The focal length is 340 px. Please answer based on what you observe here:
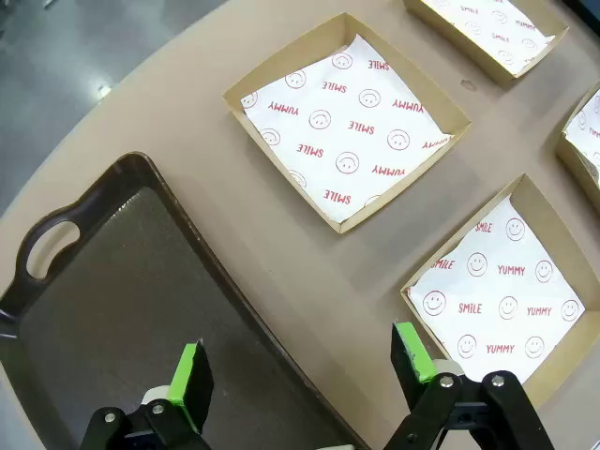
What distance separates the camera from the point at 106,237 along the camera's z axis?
0.27m

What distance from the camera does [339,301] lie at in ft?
0.79

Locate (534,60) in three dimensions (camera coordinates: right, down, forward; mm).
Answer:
(224, -160, 237)

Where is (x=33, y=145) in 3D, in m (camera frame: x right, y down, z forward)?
(-1.277, -0.401, 1.236)

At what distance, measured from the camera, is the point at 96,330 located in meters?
0.26

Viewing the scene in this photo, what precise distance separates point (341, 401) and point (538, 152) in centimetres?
26.3

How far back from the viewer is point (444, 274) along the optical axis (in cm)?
23.4

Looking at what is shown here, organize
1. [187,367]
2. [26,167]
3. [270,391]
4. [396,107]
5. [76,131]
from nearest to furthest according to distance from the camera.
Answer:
[187,367], [270,391], [396,107], [76,131], [26,167]

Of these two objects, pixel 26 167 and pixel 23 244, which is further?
pixel 26 167

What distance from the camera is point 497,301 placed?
22.5 cm

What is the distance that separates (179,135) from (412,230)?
0.686 ft

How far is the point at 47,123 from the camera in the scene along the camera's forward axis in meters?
1.24

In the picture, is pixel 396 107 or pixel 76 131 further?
pixel 76 131

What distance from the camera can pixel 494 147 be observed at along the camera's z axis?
24.3 centimetres

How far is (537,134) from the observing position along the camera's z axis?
240 mm

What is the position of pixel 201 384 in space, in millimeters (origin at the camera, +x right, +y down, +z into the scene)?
(-35, 56, 110)

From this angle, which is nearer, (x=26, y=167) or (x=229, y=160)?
(x=229, y=160)

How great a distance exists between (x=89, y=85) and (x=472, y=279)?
63.75 inches

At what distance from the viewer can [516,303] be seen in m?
0.22

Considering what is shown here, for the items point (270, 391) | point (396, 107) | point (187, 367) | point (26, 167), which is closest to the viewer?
point (187, 367)

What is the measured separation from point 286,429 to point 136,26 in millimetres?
1670

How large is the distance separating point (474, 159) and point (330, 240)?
134 mm

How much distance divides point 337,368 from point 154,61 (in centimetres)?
33.4
